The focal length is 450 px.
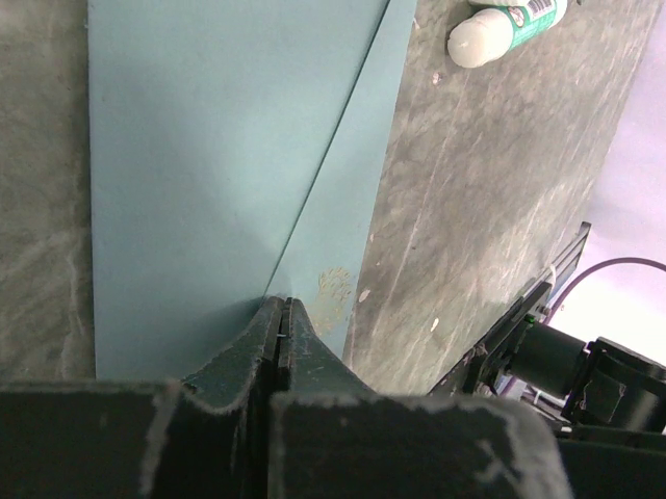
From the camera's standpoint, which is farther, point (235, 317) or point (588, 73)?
point (588, 73)

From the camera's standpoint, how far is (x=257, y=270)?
5.45 inches

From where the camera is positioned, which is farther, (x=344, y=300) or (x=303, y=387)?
(x=344, y=300)

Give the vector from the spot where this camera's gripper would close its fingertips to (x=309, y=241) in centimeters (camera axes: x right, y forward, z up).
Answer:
(0.8, 0.6, 2.1)

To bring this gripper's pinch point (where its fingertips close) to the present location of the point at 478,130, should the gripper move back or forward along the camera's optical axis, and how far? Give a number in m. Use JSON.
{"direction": "forward", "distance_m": 0.088}

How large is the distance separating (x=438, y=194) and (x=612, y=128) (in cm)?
43.8

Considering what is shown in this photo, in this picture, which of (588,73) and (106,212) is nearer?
(106,212)

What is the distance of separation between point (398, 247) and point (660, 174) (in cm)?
55.6

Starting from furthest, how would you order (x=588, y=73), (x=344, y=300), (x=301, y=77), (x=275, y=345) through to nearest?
(x=588, y=73) → (x=344, y=300) → (x=301, y=77) → (x=275, y=345)

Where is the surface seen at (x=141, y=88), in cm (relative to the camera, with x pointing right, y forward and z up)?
(-4.0, 9.0, 3.3)

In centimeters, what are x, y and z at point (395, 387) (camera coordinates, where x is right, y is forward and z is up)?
(3.8, 28.0, -8.5)

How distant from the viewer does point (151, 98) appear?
3.64 inches

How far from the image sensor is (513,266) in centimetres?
40.3

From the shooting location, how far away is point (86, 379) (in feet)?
0.344

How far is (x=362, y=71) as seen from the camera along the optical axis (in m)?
0.145

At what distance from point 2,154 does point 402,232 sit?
0.162m

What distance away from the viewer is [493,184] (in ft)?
0.940

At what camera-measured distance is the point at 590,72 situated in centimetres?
37.1

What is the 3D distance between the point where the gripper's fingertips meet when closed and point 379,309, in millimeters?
82

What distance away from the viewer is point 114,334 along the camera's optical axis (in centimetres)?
10.6

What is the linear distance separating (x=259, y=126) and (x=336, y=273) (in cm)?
7.4

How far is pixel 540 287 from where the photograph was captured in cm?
53.3

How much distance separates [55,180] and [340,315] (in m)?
0.128

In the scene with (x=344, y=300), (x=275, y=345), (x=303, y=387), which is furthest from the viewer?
(x=344, y=300)

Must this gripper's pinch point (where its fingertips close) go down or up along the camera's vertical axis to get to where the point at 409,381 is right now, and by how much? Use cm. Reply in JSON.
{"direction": "down", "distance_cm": 6.7}

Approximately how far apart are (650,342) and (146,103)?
776 mm

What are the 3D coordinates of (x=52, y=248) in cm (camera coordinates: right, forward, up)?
(-5.8, 8.8, 0.0)
